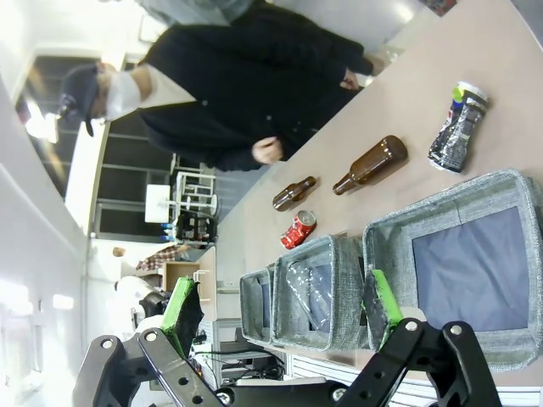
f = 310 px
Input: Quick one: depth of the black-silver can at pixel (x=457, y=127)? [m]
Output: 0.36 m.
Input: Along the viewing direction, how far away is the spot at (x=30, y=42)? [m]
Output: 3.42 m.
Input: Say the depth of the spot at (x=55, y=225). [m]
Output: 3.24 m.
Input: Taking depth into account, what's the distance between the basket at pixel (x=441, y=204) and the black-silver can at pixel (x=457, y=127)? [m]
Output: 0.11 m.
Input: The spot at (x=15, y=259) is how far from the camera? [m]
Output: 2.10 m.
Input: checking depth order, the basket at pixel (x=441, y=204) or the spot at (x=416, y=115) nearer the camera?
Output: The basket at pixel (x=441, y=204).
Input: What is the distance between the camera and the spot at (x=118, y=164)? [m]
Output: 5.58 m.
